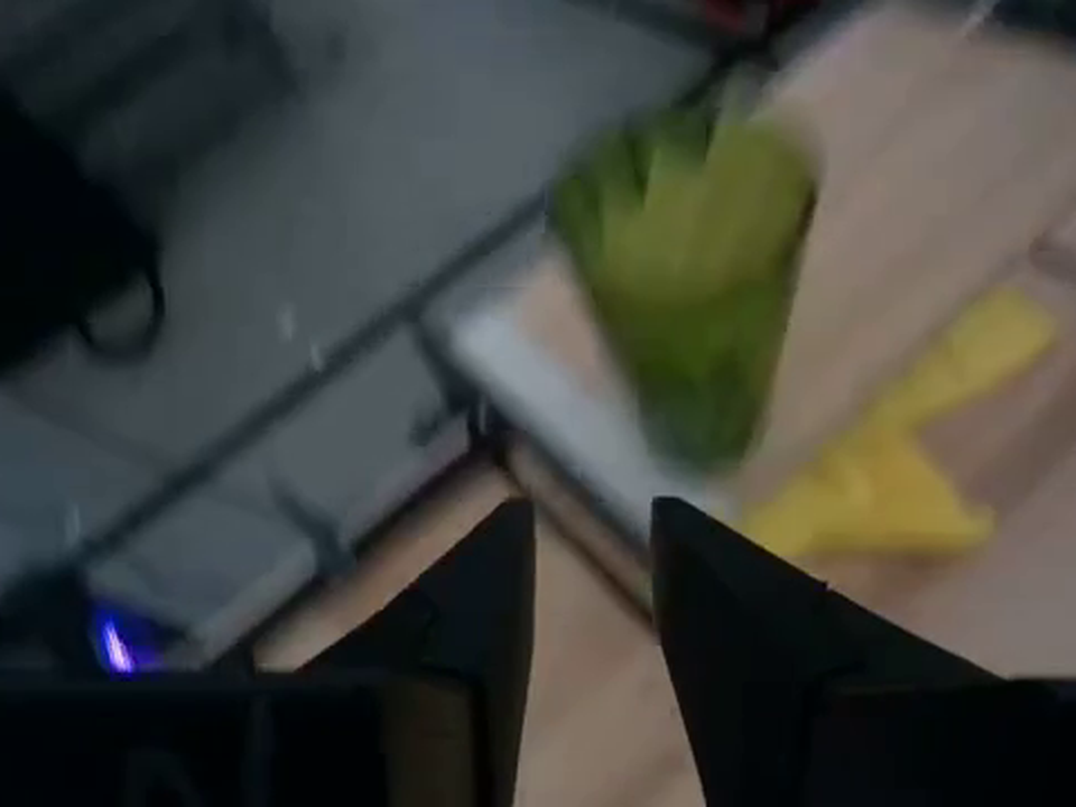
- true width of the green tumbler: 9 centimeters.
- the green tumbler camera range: 26 centimeters.
